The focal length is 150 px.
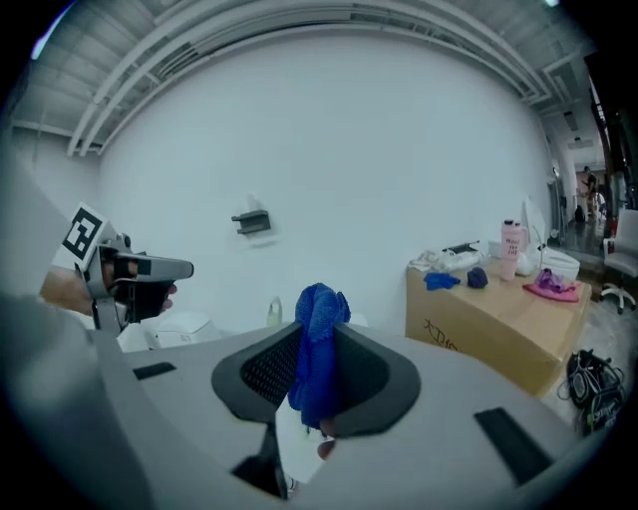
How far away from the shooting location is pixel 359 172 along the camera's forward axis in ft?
2.330

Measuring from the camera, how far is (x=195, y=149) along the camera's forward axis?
0.659 meters

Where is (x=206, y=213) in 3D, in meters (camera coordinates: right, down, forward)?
(-0.658, -0.228, 0.734)

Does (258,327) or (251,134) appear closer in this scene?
(251,134)

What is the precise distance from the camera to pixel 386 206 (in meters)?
0.743

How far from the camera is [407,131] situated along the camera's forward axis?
660 mm

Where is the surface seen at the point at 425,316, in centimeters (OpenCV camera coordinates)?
(52.4, 31.9, 63.8)

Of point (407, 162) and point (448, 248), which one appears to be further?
point (448, 248)

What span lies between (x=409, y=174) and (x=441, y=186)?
234mm

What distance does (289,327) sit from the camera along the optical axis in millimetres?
97

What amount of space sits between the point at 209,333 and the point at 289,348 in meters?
0.893

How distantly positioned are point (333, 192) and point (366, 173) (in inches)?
7.99

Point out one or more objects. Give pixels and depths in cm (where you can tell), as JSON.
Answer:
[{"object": "brush", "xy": [274, 310]}, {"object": "blue cloth", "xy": [319, 349], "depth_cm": 8.9}]

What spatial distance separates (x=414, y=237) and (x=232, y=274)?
1.061 metres

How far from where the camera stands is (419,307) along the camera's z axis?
2.280ft

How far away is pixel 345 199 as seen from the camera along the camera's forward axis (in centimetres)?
73.6

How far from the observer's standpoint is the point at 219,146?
2.178ft
